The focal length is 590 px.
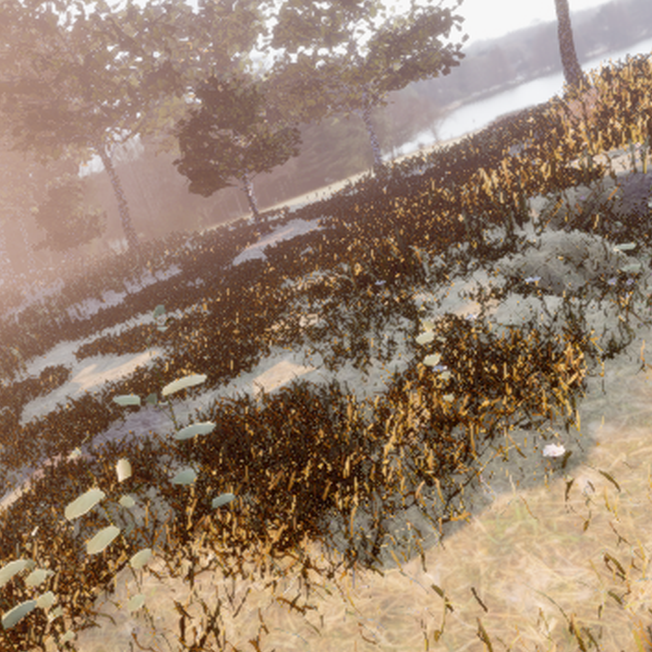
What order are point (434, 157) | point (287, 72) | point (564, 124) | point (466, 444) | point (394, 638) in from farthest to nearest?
point (287, 72) > point (434, 157) > point (564, 124) > point (466, 444) > point (394, 638)

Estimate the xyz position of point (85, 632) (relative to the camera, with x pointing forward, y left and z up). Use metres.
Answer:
(6.31, 2.63, -3.32)

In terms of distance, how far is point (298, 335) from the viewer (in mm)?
12999

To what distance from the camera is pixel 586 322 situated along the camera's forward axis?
9190 mm

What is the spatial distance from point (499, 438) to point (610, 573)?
2.25m

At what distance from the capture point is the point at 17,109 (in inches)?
1332

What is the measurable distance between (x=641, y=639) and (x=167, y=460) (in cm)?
635

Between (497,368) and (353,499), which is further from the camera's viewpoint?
(497,368)

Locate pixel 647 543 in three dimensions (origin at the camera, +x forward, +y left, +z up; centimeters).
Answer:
(579, -271, -186)

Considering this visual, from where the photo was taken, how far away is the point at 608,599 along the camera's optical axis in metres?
5.42

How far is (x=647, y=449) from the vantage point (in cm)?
684

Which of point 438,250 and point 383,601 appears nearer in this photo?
point 383,601

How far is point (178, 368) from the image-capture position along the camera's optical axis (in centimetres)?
1313

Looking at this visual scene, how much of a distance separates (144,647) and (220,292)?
15.1 meters

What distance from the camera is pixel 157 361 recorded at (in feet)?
48.1

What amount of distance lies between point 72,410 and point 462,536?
376 inches

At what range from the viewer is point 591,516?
622cm

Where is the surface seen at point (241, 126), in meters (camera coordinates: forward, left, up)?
(30.68, 4.63, 10.72)

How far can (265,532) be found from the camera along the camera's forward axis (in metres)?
6.92

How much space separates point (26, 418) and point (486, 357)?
1129cm

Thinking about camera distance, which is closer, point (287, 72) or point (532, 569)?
point (532, 569)

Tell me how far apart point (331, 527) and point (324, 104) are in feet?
156

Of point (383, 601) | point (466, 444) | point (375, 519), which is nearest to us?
point (383, 601)
